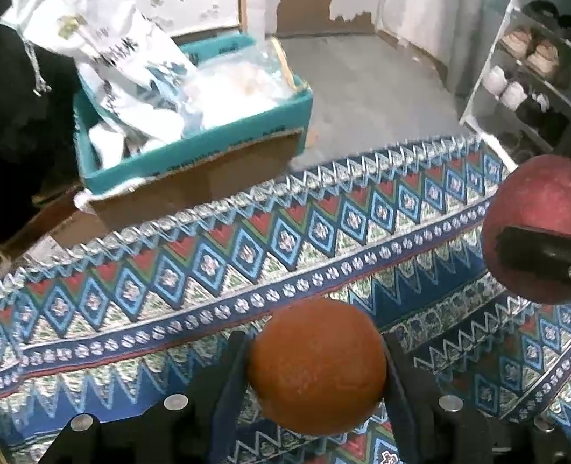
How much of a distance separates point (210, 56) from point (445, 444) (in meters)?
0.676

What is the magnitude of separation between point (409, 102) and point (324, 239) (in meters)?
1.078

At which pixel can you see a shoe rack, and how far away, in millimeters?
(545,53), 650 millimeters

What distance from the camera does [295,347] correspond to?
92mm

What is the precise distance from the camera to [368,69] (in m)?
1.285

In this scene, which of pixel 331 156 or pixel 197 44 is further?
pixel 331 156

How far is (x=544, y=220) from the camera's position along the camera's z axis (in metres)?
0.099

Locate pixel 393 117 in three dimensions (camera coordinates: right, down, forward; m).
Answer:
(0.372, -0.407, 1.068)

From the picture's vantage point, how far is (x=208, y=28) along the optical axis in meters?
0.571

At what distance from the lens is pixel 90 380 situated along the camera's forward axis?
0.207 metres

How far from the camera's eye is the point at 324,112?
1051 millimetres

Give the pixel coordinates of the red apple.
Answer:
(548, 209)

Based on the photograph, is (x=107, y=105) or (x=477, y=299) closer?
(x=477, y=299)

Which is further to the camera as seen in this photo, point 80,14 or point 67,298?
point 80,14

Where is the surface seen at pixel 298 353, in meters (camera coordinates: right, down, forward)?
(0.004, 0.035, 0.091)

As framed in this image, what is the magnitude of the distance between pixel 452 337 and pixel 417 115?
1043mm

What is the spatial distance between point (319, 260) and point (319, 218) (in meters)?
0.041

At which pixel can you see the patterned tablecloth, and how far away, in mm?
[151, 301], 258 mm

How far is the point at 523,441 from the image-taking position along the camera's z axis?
5.3 centimetres

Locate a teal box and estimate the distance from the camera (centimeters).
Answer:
[199,145], 42.0 centimeters

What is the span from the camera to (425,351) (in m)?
0.253
